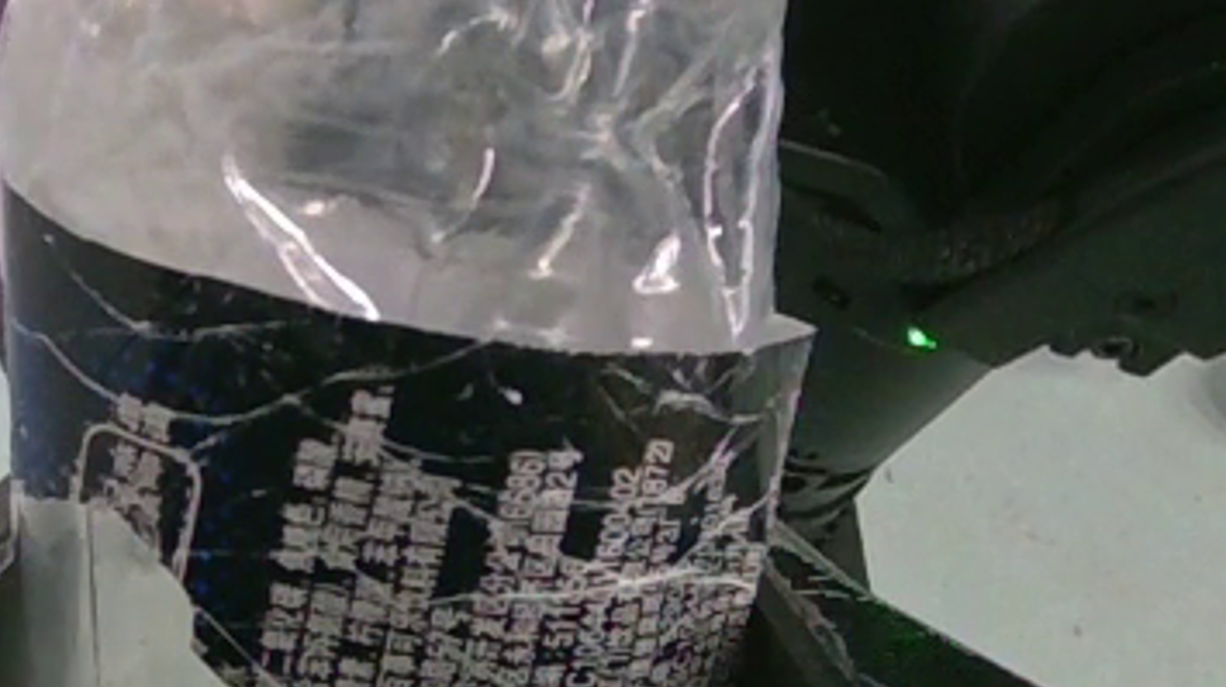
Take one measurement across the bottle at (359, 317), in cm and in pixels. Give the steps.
True span ≈ 4.9 cm
Edges: (12, 317), (775, 317)
Span in the image = 775 - 12 = 763 px
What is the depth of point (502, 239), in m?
0.085
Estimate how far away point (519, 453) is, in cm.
8.7
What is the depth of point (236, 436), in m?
0.086
